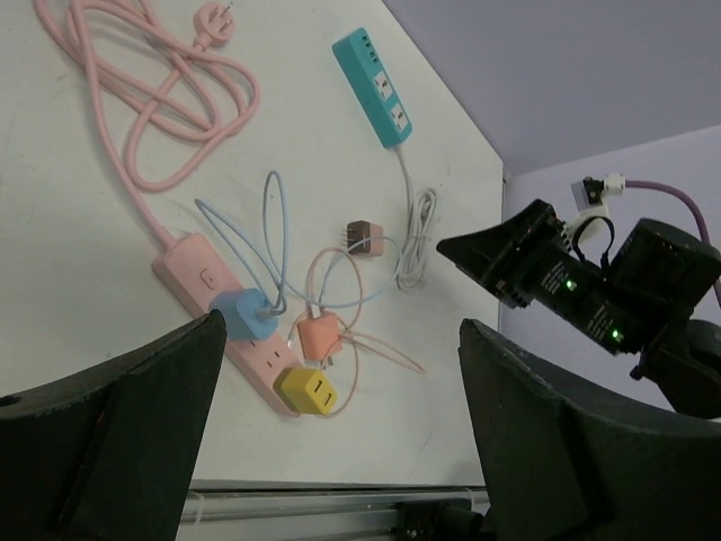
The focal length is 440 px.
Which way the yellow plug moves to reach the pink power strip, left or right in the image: left.
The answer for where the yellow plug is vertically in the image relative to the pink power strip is down.
